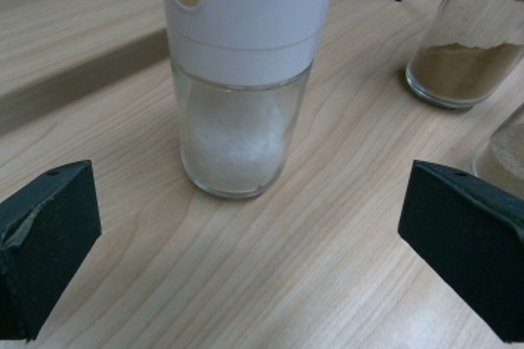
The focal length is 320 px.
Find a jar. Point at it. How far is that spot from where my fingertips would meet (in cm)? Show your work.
Where the fingertips would meet: pixel (251, 177), depth ≈ 11.2 cm
Jar: pixel (465, 68), depth ≈ 22.0 cm
Forward = object depth - fingertip depth = 22.0 - 11.2 = 10.8 cm
Right of the fingertips ≈ 15.8 cm
Down from the fingertips ≈ -7.3 cm
Straight-line distance = sqrt(forward^2 + right^2 + down^2) = sqrt(10.8^2 + 15.8^2 + (-7.3)^2) = 20.5 cm
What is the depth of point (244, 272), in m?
0.16
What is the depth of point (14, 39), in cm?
26.8
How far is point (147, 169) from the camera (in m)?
0.19
